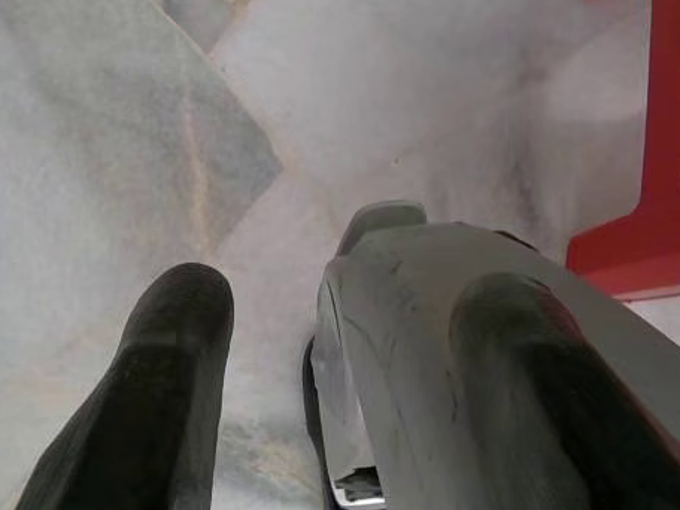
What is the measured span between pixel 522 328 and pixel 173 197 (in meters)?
0.521

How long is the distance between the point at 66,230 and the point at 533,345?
0.559 metres

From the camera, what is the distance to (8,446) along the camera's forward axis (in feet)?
1.776

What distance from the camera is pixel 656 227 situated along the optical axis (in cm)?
46.3

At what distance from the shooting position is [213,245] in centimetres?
56.8

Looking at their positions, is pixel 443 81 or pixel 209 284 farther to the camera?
pixel 443 81

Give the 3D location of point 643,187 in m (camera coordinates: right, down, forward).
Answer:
(0.235, -0.052, 0.487)

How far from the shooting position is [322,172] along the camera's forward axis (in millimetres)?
580

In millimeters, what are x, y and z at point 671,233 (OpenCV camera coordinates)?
(236, -15, 448)

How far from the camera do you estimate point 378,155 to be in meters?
0.586

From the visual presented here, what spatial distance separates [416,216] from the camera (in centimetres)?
29.3

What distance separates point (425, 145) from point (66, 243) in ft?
1.162

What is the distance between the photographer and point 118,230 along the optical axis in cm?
56.3

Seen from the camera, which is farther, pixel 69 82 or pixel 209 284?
pixel 69 82

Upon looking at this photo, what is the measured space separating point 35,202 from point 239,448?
0.304 meters

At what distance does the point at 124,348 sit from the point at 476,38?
0.593 metres

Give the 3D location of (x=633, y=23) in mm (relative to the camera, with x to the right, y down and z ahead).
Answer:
(282, -223, 613)

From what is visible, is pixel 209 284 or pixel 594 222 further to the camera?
pixel 594 222

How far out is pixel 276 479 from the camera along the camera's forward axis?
0.554 m

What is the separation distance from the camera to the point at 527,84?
23.70 inches

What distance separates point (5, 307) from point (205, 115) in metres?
0.263
